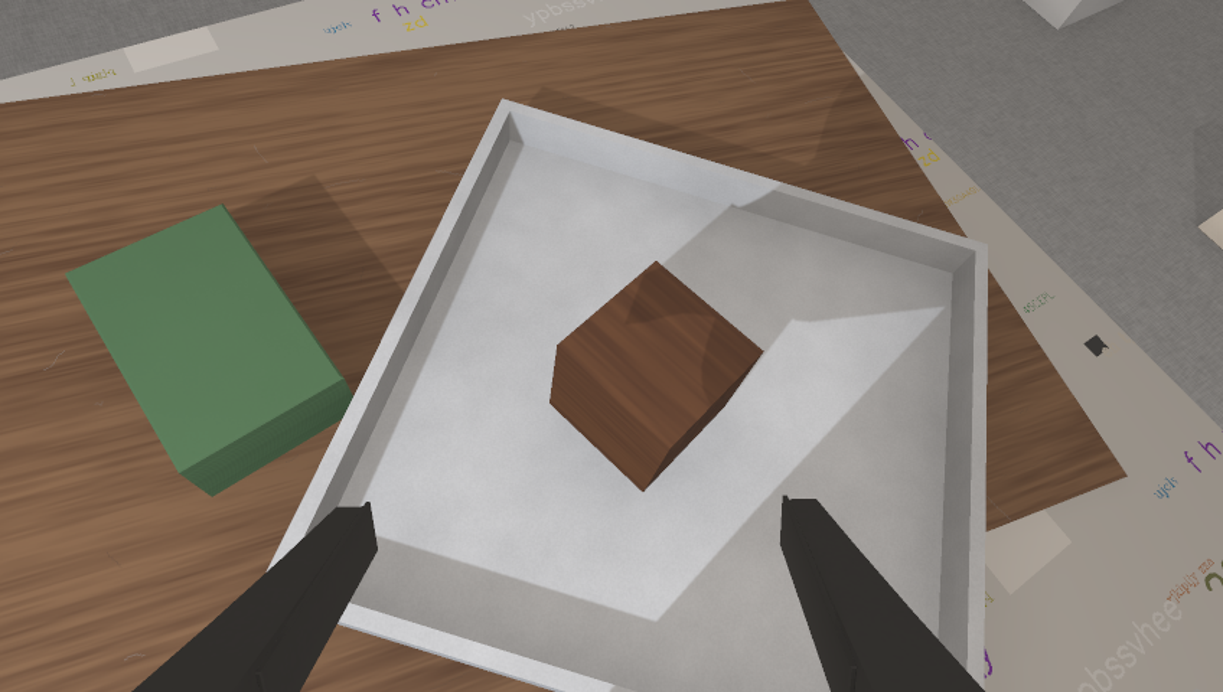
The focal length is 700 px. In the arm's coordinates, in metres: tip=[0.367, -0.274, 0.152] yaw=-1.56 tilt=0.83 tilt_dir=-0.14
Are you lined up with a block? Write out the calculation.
Block: at (649, 372)
Going straight down, the gripper lands at: (545, 608)
Offset right in the picture: about 0.027 m
Offset up in the picture: about 0.060 m
Picture right, in the arm's axes = (cos(yaw), sin(yaw)) = (cos(-1.56), sin(-1.56)) = (0.011, -1.000)
Picture up, in the arm's axes = (-sin(yaw), cos(yaw)) = (1.000, 0.011)
Move = offset right * picture right + offset up * picture up = 0.027 * (0.011, -1.000) + 0.060 * (1.000, 0.011) = (0.060, -0.026) m
New position = tip + move = (0.367, -0.274) + (0.060, -0.026) = (0.427, -0.300) m
Length of the move = sqrt(0.060^2 + (-0.026)^2) = 0.065 m
Lined up (within 0.02 m)? 0.065 >= 0.02, so no
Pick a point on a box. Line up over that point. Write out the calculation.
Box: at (211, 349)
Going straight down, the gripper lands at: (545, 608)
Offset right in the picture: about -0.104 m
Offset up in the picture: about 0.070 m
Picture right, in the arm's axes = (cos(yaw), sin(yaw)) = (cos(-1.56), sin(-1.56)) = (0.011, -1.000)
Picture up, in the arm's axes = (-sin(yaw), cos(yaw)) = (1.000, 0.011)
Move = offset right * picture right + offset up * picture up = -0.104 * (0.011, -1.000) + 0.070 * (1.000, 0.011) = (0.069, 0.105) m
New position = tip + move = (0.367, -0.274) + (0.069, 0.105) = (0.436, -0.169) m
Length of the move = sqrt(0.069^2 + 0.105^2) = 0.126 m
Lined up to begin with (within 0.02 m)? 0.126 >= 0.02, so no
